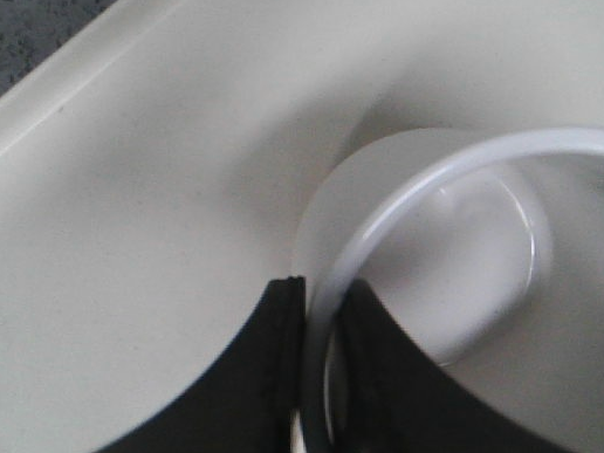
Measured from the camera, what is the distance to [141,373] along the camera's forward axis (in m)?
0.20

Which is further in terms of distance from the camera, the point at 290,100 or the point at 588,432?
the point at 290,100

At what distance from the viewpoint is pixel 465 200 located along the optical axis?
0.607 ft

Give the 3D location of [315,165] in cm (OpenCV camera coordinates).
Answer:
(0.5, -2.1, 19.2)

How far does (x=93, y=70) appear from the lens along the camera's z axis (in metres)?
0.19

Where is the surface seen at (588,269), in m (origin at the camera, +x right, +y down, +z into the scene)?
(0.083, 0.012, 0.166)

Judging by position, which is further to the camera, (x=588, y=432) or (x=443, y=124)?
(x=443, y=124)

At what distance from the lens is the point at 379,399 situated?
0.252 feet

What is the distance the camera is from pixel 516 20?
19.1 centimetres

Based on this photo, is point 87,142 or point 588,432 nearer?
point 588,432

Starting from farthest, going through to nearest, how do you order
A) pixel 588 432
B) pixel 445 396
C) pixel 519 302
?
pixel 519 302, pixel 588 432, pixel 445 396

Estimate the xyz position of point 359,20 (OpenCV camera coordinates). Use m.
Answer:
(0.020, -0.069, 0.189)

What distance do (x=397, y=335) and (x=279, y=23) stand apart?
0.422 feet

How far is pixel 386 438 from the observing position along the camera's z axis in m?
0.07

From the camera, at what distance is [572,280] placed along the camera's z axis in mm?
172

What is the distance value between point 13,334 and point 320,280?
0.13 metres

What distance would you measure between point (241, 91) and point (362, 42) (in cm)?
4.4

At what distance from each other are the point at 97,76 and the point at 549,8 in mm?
153

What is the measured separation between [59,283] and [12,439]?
0.05m

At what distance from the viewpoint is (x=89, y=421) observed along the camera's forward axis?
0.20 metres

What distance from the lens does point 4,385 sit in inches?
7.65

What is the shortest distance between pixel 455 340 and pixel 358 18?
113 mm

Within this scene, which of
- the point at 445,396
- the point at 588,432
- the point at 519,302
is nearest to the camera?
the point at 445,396
